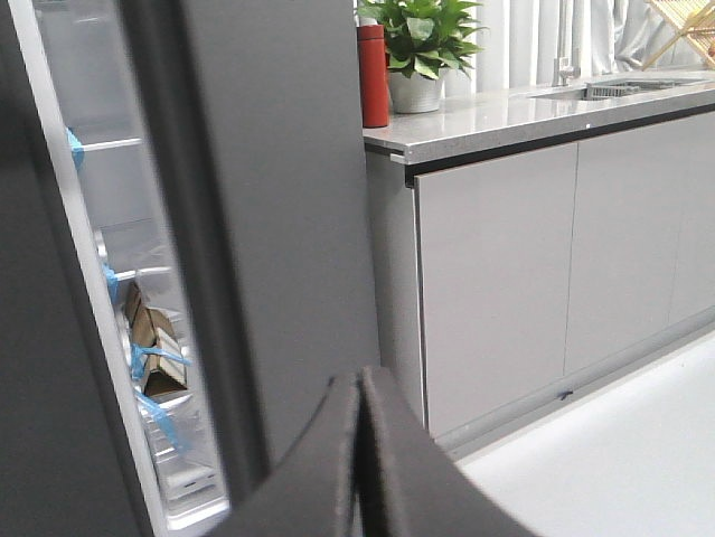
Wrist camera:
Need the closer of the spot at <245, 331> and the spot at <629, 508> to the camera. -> the spot at <245, 331>
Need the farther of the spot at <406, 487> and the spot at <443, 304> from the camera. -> the spot at <443, 304>
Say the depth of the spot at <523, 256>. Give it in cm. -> around 127.9 cm
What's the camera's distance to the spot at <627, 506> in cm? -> around 110.7 cm
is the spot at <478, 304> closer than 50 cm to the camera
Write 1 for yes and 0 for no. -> 0
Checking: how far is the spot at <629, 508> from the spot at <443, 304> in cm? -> around 53.7 cm
